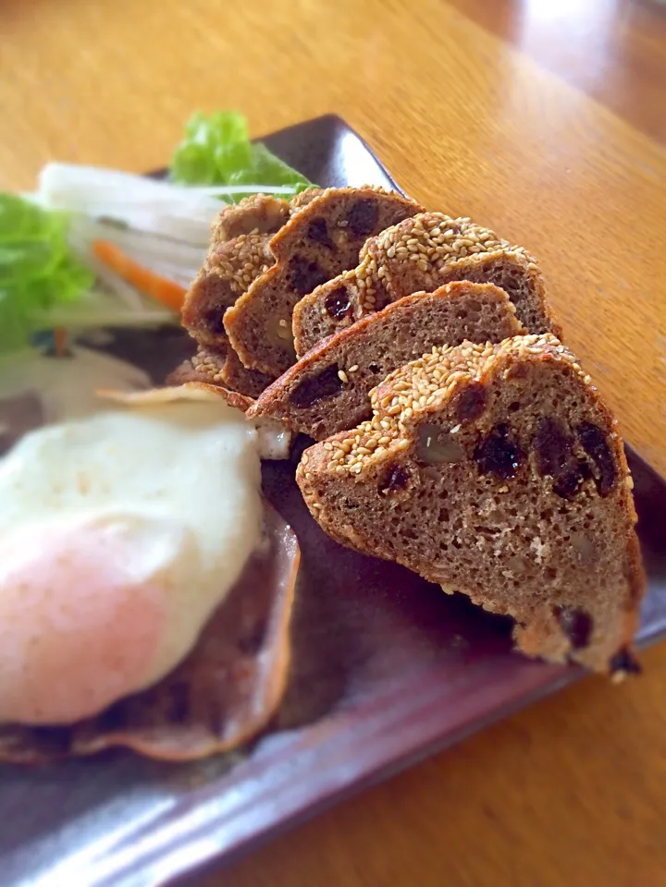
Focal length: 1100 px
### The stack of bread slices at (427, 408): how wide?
71 millimetres

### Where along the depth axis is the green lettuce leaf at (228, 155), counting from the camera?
340 millimetres

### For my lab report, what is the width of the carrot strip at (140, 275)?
6 millimetres

